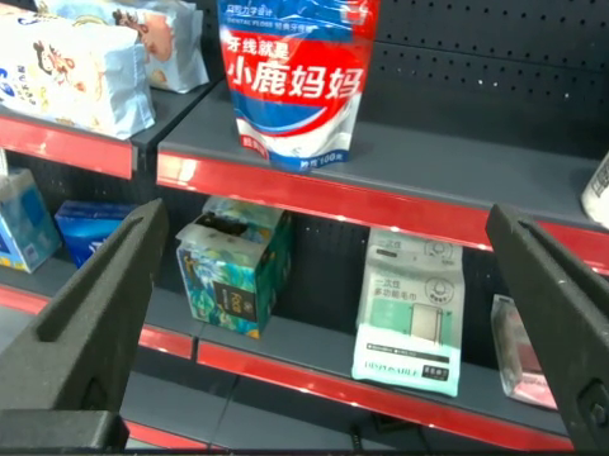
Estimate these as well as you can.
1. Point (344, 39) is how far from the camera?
I'd say 0.370 meters.
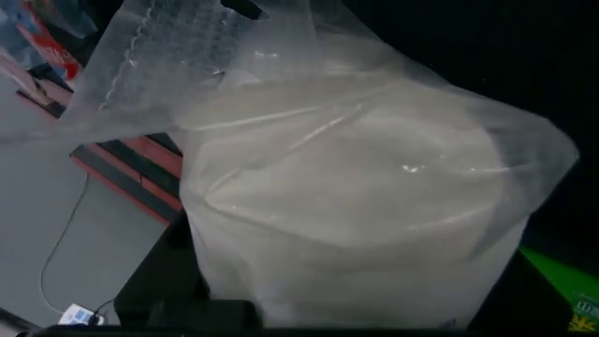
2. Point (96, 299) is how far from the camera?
I'd say 1.307 meters.
